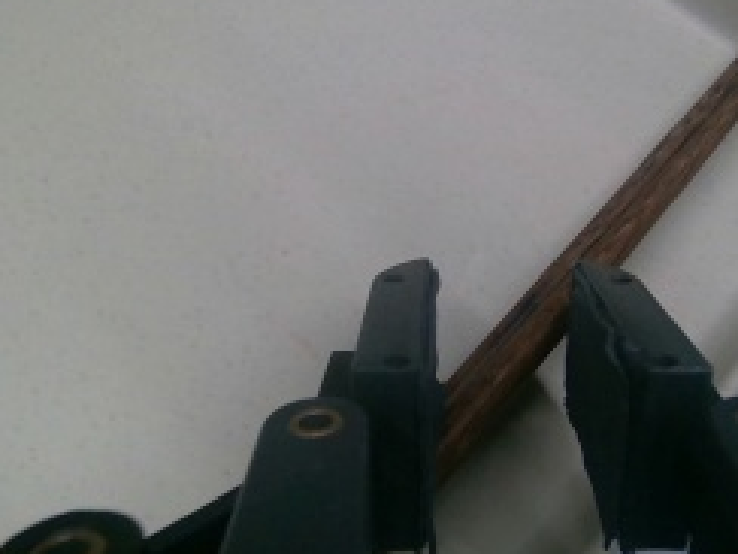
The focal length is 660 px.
Where along the depth axis is the chopsticks at (651, 186), counting from the camera? Around 12.2 cm.
Where along the depth axis is point (555, 107), counting from the camera? Around 13.8 cm.
Where along the depth axis is point (733, 16), counting from the camera? Around 14.2 cm.
Where along the depth axis is point (361, 113), counting from the camera? Around 13.7 cm.
Where along the depth axis is point (288, 249), counting from the camera? Around 12.4 cm.
Where along the depth axis is point (255, 419), counting from the camera? Around 11.1 cm.
In this image, which is closer: point (727, 210) or point (452, 494)? Point (452, 494).
